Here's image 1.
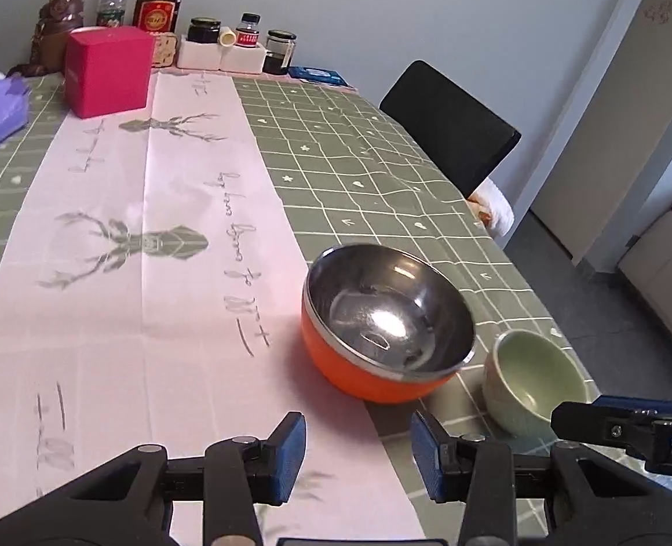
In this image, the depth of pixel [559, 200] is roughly 98.5 inches.
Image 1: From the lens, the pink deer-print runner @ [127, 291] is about 13.0 inches away.
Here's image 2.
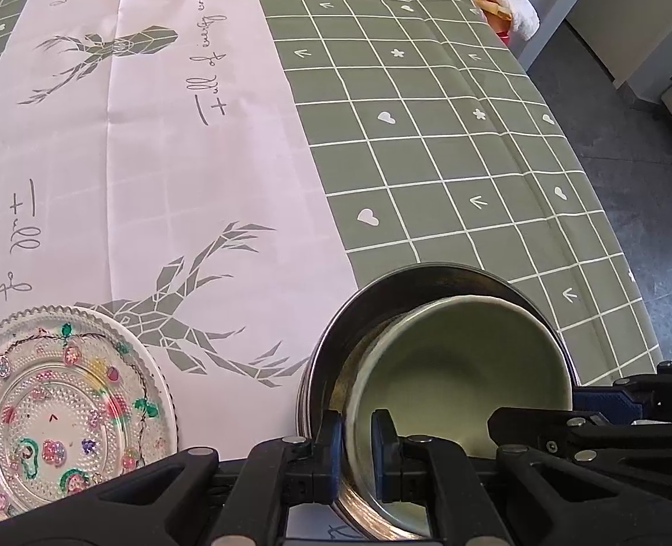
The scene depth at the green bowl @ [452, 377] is 7.2 inches.
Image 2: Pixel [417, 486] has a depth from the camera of 3.7 inches.
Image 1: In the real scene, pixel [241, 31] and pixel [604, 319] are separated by 86.1 inches, point to point.
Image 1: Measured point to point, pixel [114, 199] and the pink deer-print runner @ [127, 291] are 5.6 inches apart.
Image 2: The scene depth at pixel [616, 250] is 14.0 inches.
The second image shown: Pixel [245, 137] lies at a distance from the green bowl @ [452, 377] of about 9.4 inches.
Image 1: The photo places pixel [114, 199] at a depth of 16.4 inches.
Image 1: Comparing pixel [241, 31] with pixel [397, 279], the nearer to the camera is pixel [397, 279].
